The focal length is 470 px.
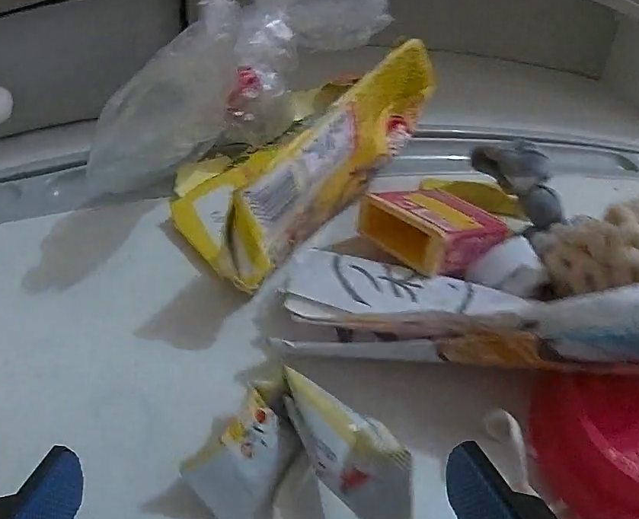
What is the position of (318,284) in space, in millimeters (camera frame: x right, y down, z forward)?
(0, 9, 159)

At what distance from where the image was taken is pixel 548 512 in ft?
0.245

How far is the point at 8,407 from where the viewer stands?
5.03 inches

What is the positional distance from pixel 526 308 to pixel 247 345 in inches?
3.67

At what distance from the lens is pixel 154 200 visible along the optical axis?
21.2 centimetres

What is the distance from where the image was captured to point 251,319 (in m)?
0.167

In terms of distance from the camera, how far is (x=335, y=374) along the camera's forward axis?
0.506 ft

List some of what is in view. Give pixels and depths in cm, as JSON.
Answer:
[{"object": "torn cartons", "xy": [349, 455], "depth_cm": 10.4}, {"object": "red lid", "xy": [630, 450], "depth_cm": 11.3}]

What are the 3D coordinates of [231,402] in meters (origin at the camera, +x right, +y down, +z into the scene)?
(-0.028, 0.046, 0.142)

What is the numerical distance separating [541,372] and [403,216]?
0.078 metres

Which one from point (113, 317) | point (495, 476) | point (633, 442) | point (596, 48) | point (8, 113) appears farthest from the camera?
point (596, 48)

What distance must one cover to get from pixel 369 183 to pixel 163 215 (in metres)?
0.095

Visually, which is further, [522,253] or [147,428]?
[522,253]

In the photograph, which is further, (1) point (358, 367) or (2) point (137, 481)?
(1) point (358, 367)

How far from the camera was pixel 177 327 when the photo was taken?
0.529ft

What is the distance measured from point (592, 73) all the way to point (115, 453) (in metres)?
0.615

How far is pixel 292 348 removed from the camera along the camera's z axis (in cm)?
15.2

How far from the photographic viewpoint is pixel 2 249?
0.593 ft
